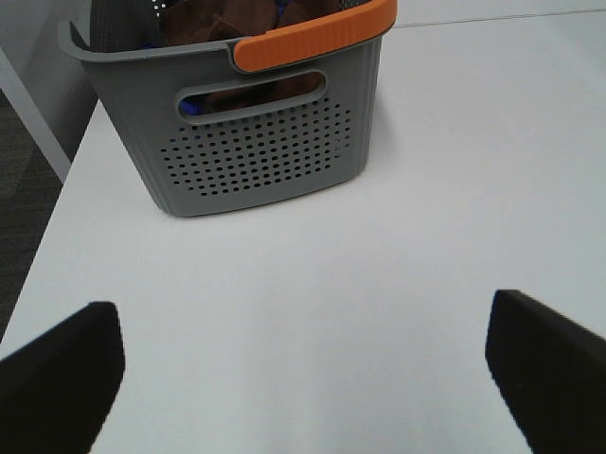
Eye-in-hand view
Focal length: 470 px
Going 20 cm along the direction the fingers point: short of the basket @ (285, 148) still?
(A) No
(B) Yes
(B) Yes
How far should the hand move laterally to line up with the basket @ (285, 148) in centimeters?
left: 1.0 cm
